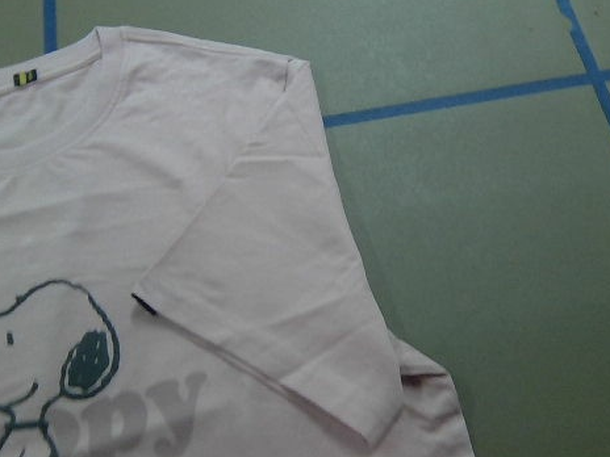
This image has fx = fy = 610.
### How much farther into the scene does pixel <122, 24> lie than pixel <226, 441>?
~0.133 meters

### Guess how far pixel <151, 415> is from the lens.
~0.353 meters

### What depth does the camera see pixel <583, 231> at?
~0.389 meters

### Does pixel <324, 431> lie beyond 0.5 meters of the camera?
no

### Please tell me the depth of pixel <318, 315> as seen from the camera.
~0.373 meters

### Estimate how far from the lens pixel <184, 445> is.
~0.345 meters

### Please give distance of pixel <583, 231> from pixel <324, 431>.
~0.210 meters

